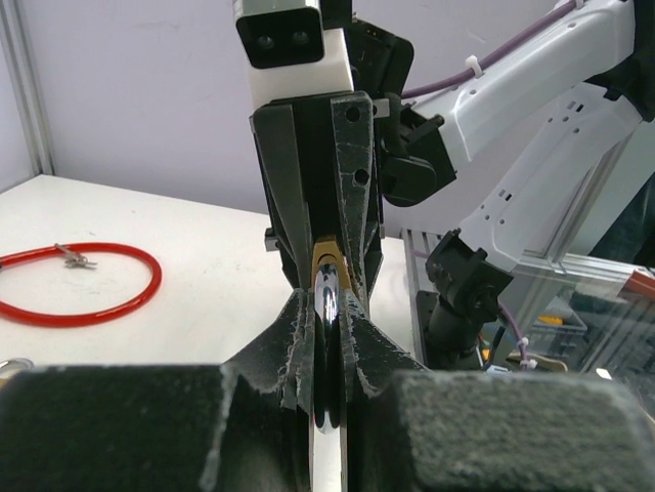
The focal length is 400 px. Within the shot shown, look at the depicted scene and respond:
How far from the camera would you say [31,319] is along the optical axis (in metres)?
0.44

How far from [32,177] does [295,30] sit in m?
0.80

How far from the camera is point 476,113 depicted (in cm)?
32.7

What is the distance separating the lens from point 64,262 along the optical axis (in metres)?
0.54

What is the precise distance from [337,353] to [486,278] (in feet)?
1.20

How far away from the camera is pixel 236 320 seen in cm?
50.5

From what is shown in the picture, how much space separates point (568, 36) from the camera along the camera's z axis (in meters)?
0.32

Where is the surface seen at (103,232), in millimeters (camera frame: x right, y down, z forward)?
(-352, -28, 625)

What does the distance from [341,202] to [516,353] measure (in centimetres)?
44.9

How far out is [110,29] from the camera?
0.66 meters

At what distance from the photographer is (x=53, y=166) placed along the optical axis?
0.80 m

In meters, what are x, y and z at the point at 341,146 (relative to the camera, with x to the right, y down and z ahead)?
(0.007, -0.054, 0.208)

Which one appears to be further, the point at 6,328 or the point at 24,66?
the point at 24,66

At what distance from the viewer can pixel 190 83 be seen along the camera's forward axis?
69.2cm

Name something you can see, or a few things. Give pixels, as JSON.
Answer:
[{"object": "red cable", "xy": [111, 312]}]

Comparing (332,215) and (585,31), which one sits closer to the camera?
(332,215)

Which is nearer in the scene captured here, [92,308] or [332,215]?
[332,215]

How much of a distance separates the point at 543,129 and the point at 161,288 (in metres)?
0.49
